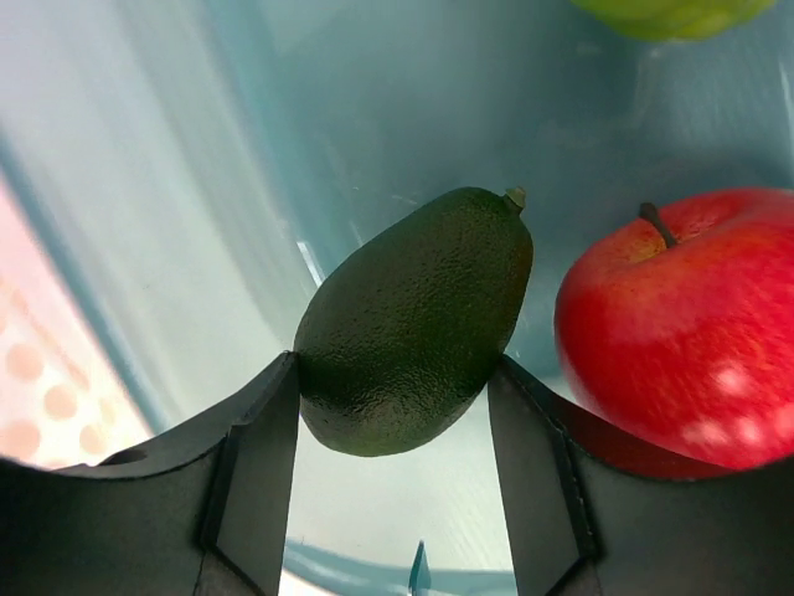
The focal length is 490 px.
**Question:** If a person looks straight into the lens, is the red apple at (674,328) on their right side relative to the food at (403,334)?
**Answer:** no

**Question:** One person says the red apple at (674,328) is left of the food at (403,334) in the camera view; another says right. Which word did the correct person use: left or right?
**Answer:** right

